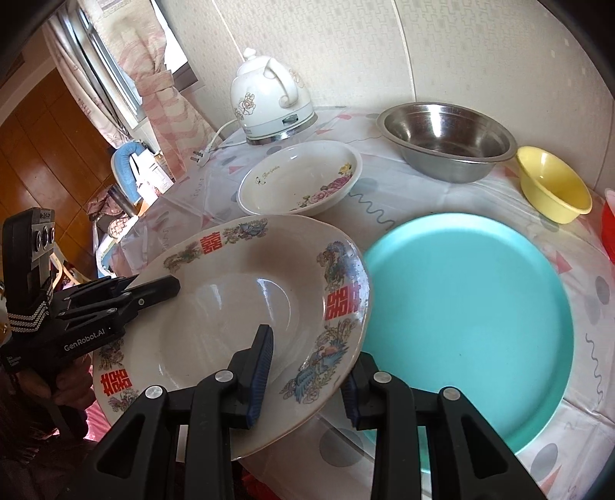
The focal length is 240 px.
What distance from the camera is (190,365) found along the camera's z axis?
0.464 feet

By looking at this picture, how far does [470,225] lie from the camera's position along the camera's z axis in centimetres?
17.0

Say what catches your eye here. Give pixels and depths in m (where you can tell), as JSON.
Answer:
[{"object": "white electric kettle", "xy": [269, 100], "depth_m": 0.329}, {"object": "teal plate", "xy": [469, 307], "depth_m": 0.140}, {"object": "white flowered deep plate", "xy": [300, 177], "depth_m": 0.293}, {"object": "steel bowl", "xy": [446, 138], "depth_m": 0.248}, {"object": "yellow bowl", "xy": [554, 184]}]

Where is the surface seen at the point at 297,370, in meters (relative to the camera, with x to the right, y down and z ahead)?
(-0.002, 0.048, 0.104)

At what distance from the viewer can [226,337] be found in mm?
150

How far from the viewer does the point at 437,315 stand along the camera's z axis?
0.146 metres

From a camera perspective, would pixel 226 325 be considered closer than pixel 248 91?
Yes

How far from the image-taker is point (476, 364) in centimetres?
11.8

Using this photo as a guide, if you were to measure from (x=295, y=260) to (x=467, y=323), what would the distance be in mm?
131

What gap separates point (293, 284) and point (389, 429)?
10.9cm

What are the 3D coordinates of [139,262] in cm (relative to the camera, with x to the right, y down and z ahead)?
(-26.0, -1.0, 31.0)

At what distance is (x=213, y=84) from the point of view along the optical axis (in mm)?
524

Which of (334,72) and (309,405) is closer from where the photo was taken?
(309,405)

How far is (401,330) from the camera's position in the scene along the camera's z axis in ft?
0.491

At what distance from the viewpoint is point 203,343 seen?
15.2 centimetres

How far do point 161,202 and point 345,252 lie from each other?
449mm

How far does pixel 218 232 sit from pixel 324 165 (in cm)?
17.7

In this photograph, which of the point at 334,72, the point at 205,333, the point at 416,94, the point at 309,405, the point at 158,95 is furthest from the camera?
the point at 158,95
